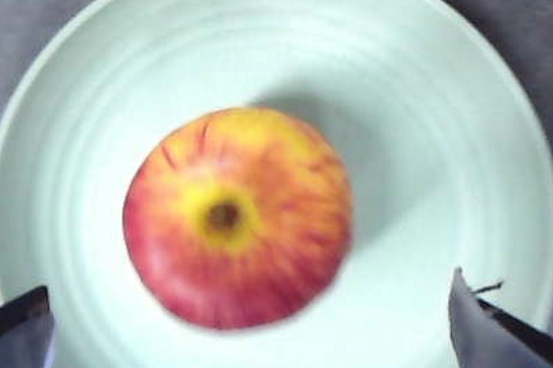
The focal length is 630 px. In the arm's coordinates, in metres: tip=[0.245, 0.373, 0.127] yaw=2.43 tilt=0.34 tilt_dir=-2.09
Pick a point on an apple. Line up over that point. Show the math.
Apple: pixel (238, 216)
Where the gripper would land: (264, 269)
Offset right in the image ≈ -0.007 m
Offset up in the image ≈ 0.015 m
Image right, in the arm's axes = (cos(yaw), sin(yaw)) = (cos(2.43), sin(2.43)) = (-0.757, 0.653)
Image up, in the arm's axes = (-sin(yaw), cos(yaw)) = (-0.653, -0.757)
Move = offset right * image right + offset up * image up = -0.007 * (-0.757, 0.653) + 0.015 * (-0.653, -0.757) = (-0.004, -0.016) m
New position = tip + move = (0.245, 0.373) + (-0.004, -0.016) = (0.241, 0.357) m
Distance to move = sqrt((-0.004)^2 + (-0.016)^2) = 0.016 m
Lined up already (within 0.02 m)? 0.016 < 0.02, so yes
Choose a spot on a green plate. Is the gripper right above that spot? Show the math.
Green plate: pixel (77, 171)
Where the gripper would land: (264, 269)
Offset right in the image ≈ -0.074 m
Offset up in the image ≈ 0.025 m
Image right, in the arm's axes = (cos(yaw), sin(yaw)) = (cos(2.43), sin(2.43)) = (-0.757, 0.653)
Image up, in the arm's axes = (-sin(yaw), cos(yaw)) = (-0.653, -0.757)
Move = offset right * image right + offset up * image up = -0.074 * (-0.757, 0.653) + 0.025 * (-0.653, -0.757) = (0.040, -0.067) m
New position = tip + move = (0.245, 0.373) + (0.040, -0.067) = (0.285, 0.306) m
Distance to move = sqrt(0.040^2 + (-0.067)^2) = 0.078 m
Lined up (within 0.02 m)? 0.078 >= 0.02, so no
